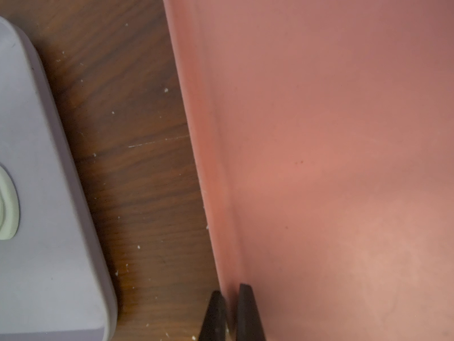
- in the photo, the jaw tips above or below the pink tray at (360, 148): below
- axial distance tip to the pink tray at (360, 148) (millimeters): 10
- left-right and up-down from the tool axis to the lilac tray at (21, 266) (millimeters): left 168, down 48
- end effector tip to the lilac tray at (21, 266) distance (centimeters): 18.2
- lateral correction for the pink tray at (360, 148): right
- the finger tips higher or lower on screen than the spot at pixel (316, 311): higher
